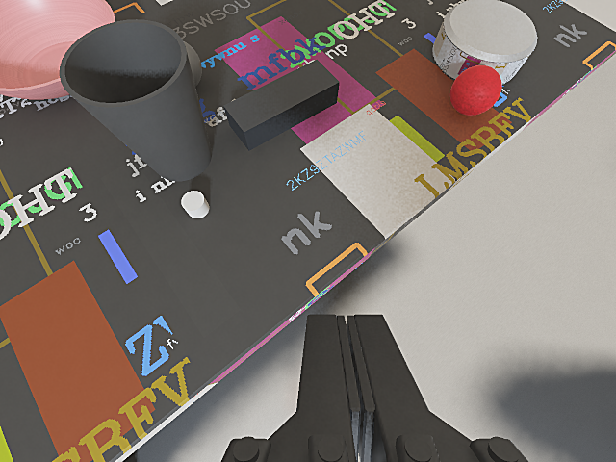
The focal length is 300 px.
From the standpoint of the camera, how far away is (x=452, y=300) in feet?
3.46

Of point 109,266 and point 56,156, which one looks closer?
point 109,266

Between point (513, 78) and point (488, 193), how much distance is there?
1.05 meters

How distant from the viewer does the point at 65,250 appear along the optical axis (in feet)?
0.74

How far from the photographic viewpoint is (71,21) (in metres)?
0.30

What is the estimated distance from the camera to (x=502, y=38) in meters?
0.27

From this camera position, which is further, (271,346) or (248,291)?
(271,346)

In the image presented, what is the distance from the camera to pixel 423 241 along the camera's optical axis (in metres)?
1.14

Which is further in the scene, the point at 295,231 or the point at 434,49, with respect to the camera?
the point at 434,49

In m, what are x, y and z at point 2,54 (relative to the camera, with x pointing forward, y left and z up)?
(0.283, 0.284, 0.164)

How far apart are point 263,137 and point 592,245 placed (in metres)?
1.42

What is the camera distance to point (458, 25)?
277 millimetres

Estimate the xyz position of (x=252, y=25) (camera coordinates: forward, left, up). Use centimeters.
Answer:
(32.5, 5.9, 22.0)

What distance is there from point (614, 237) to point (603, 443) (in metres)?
0.72

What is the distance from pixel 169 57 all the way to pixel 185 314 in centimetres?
17.4

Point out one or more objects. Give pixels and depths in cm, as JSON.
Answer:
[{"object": "cup", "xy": [136, 73], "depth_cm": 21.3}, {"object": "can", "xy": [484, 38], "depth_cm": 27.0}, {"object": "ball", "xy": [475, 89], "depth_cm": 25.0}, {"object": "block", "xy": [282, 104], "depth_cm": 25.3}, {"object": "cap", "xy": [195, 204], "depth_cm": 22.8}, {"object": "bowl", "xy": [42, 42], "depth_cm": 30.1}]

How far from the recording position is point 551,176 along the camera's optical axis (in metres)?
1.25

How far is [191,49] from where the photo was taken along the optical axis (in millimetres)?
261
